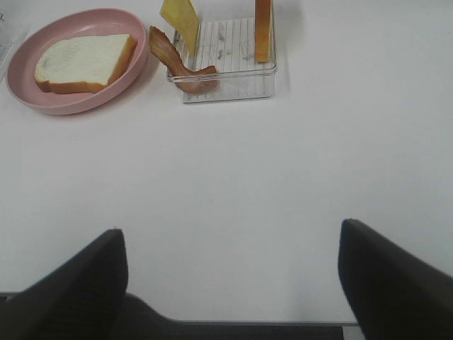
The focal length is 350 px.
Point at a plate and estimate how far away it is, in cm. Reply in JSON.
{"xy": [100, 21], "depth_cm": 56.9}
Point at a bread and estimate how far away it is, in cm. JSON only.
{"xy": [81, 64], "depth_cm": 49.3}
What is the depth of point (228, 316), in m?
0.308
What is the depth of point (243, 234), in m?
0.348
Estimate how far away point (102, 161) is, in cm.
42.5
